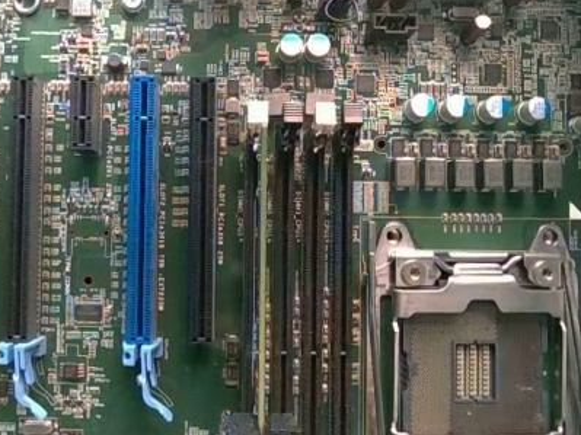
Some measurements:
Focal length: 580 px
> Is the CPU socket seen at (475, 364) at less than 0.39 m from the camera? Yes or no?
Yes.
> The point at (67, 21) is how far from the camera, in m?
Around 0.197 m.
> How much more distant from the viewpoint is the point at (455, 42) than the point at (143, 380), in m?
by 0.029 m
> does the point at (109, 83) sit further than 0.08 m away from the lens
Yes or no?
Yes.
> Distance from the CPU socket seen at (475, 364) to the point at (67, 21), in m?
That's roughly 0.189 m.
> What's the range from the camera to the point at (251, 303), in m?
The point at (251, 303) sits about 0.200 m away.
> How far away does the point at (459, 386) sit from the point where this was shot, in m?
0.207 m, roughly.
